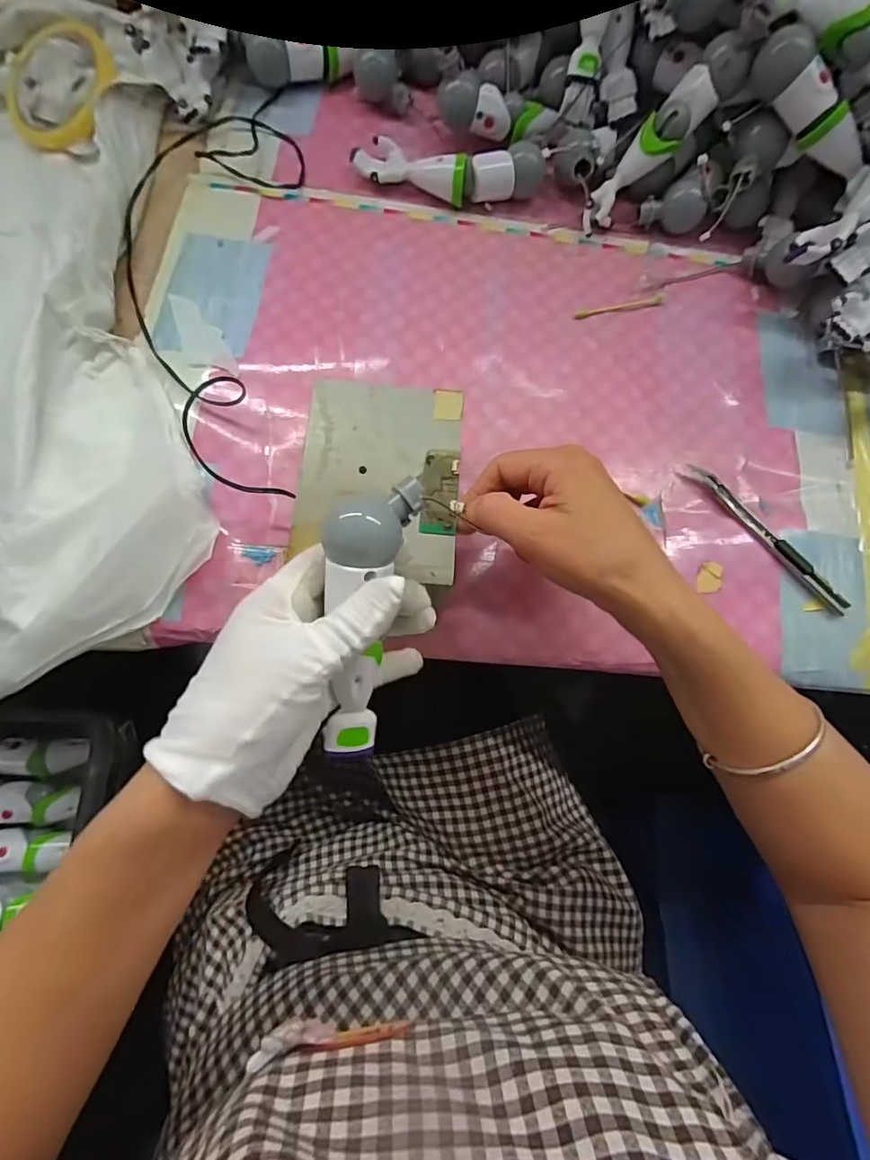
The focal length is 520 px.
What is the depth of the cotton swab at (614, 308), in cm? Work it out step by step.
Edge pixels: (574, 318), (664, 298)
Physical size ≈ 7.2 cm
Apparent size = √((664 - 574)² + (318 - 298)²) = 92 px
Depth = focal length · physical size / apparent size = 520 · 7.2 / 92 = 40.7 cm
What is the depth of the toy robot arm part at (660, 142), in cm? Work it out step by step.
Edge pixels: (748, 40), (590, 223)
Physical size ≈ 18.3 cm
Apparent size = √((748 - 590)² + (223 - 40)²) = 242 px
Depth = focal length · physical size / apparent size = 520 · 18.3 / 242 = 39.3 cm
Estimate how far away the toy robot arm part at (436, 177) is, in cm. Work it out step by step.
Edge pixels: (349, 161), (546, 169)
Physical size ≈ 15.6 cm
Apparent size = √((546 - 349)² + (169 - 161)²) = 197 px
Depth = focal length · physical size / apparent size = 520 · 15.6 / 197 = 41.2 cm
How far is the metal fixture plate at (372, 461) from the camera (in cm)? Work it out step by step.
Edge pixels: (406, 386), (406, 577)
Physical size ≈ 11.0 cm
Apparent size = 577 - 386 = 191 px
Depth = focal length · physical size / apparent size = 520 · 11.0 / 191 = 29.9 cm
